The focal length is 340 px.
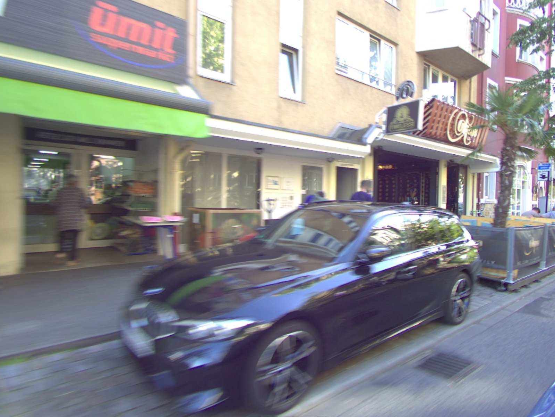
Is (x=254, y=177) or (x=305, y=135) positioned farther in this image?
(x=254, y=177)

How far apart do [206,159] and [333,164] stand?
11.6ft

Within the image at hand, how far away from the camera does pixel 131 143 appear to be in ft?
27.1

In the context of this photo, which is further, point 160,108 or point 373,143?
point 373,143

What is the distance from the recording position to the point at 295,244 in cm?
447

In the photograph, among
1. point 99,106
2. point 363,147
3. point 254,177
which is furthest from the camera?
point 254,177

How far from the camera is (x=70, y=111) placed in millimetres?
3862

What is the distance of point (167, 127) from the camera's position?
450cm

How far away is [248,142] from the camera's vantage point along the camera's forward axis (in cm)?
725

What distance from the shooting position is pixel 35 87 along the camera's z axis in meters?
3.67

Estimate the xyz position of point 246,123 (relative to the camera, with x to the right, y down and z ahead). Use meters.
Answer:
(-0.59, -1.54, 6.56)

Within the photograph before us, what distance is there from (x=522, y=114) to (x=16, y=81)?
6.96 m

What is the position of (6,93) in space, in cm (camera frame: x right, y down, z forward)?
(-269, -110, 353)

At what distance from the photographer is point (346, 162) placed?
33.7 feet

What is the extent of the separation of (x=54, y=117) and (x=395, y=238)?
3.99 m

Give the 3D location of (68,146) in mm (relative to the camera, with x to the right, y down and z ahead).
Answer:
(-4424, -1279, 7523)

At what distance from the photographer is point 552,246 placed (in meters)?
7.10

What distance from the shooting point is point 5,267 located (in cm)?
545

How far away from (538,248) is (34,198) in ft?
32.2

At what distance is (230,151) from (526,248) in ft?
20.3

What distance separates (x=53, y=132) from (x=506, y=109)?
8874 mm

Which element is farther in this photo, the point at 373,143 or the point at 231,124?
the point at 373,143

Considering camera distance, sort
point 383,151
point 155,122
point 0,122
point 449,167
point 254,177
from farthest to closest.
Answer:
point 449,167
point 383,151
point 254,177
point 0,122
point 155,122
